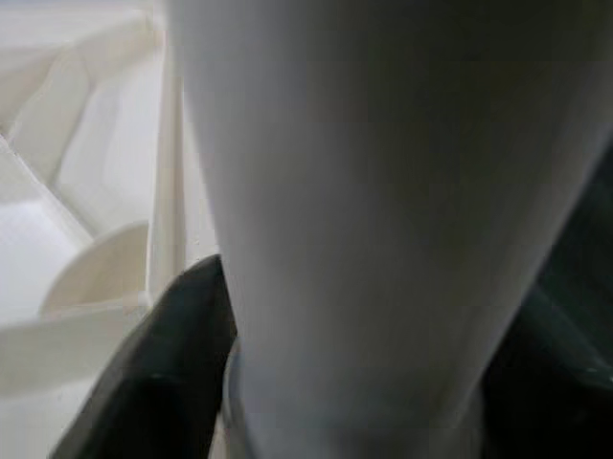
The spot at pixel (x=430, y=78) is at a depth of four centimetres.
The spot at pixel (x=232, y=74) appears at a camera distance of five centimetres.
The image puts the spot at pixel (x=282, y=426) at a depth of six centimetres.
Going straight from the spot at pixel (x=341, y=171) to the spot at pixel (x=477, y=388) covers four centimetres.
